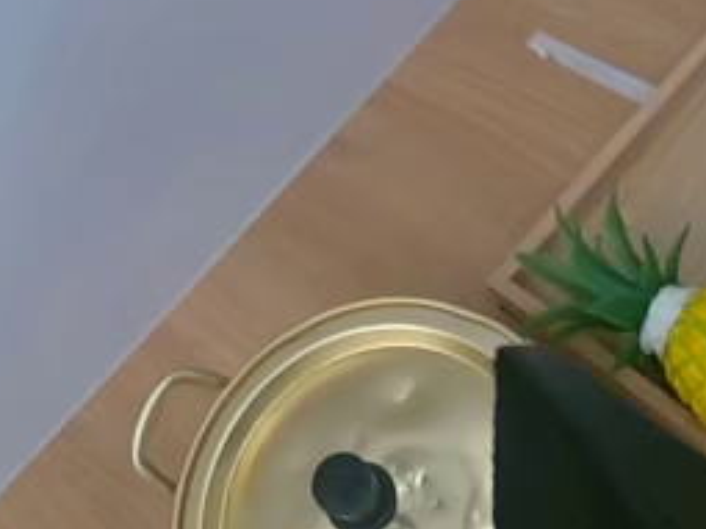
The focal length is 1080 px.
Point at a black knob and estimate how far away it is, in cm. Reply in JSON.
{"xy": [353, 491], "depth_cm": 38.5}
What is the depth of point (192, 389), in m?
0.560
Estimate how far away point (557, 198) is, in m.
0.530
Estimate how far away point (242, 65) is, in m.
0.546
